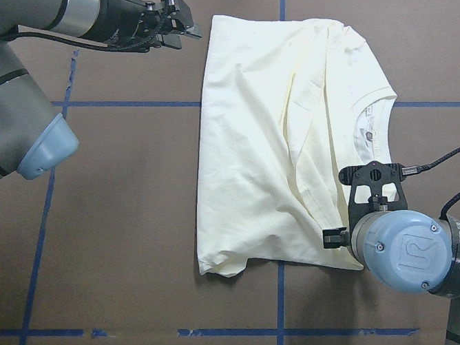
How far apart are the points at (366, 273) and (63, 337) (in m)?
0.49
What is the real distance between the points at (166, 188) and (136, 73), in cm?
24.5
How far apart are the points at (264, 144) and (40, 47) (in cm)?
48.7
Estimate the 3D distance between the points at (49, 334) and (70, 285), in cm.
7.8
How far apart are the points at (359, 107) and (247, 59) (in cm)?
22.6
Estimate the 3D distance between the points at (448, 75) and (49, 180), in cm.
75.7
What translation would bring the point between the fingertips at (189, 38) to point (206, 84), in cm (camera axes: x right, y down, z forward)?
-0.5, 4.3, 16.8
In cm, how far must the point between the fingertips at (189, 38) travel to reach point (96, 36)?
17.4
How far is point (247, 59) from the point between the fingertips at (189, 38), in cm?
18.2
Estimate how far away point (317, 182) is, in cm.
82.4
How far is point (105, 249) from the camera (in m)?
0.80
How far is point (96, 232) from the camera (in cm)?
81.1
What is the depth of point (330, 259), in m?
0.78
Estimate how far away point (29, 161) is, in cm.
54.4
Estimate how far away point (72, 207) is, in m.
0.82
